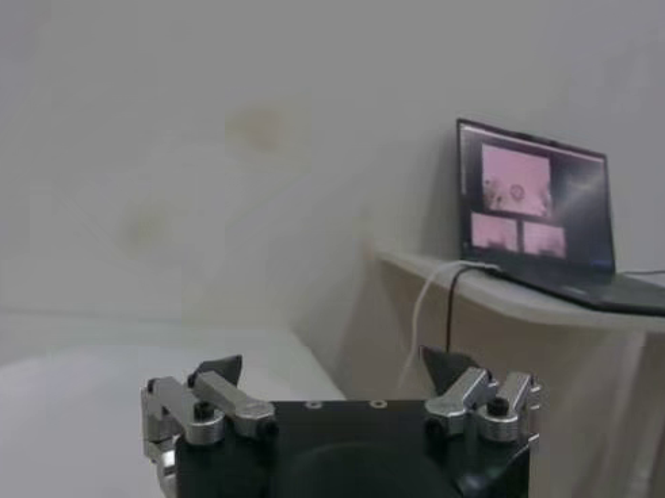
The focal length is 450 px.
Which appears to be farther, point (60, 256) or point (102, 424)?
point (60, 256)

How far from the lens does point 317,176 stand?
737mm

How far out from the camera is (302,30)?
694 mm

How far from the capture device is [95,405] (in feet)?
1.355

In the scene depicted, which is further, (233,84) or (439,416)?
(233,84)

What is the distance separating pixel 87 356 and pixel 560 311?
0.509m

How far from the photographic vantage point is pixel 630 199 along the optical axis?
0.983 m

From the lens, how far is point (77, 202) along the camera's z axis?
0.618 metres

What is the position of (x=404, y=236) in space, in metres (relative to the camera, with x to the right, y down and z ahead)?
(0.128, -0.023, 0.809)

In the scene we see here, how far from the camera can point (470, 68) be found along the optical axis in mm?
806

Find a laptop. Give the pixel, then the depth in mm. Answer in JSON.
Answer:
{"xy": [538, 205], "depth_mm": 816}

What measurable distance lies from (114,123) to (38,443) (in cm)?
43.9

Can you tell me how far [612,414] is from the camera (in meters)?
1.003

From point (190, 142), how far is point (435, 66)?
43.7 centimetres

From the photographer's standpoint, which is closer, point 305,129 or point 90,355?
point 90,355

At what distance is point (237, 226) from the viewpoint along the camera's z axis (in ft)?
2.308

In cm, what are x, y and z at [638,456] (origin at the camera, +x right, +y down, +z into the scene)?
(56.0, 38.1, 82.6)

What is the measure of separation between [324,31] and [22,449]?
2.178 feet
